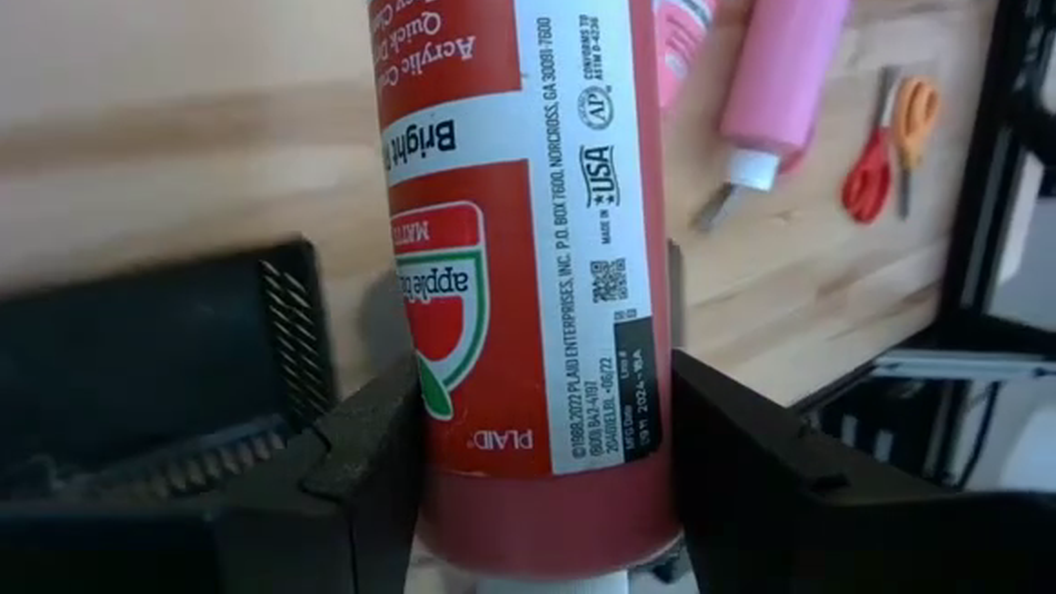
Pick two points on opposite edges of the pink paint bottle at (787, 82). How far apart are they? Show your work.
Real size: about 4.8 cm
Edge pixels: (738, 67), (820, 92)
Size in the image = sqrt((820 - 738)^2 + (92 - 67)^2) = 86 px
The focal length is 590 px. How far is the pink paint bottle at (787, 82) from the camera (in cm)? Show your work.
Depth = focal length * real size / size in the image = 590 * 4.8 / 86 = 32.9 cm
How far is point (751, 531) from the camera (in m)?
0.069
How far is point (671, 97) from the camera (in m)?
0.284
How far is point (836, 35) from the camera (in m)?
0.336
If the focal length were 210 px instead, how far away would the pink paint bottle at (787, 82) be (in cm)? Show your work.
Depth = focal length * real size / size in the image = 210 * 4.8 / 86 = 11.7 cm
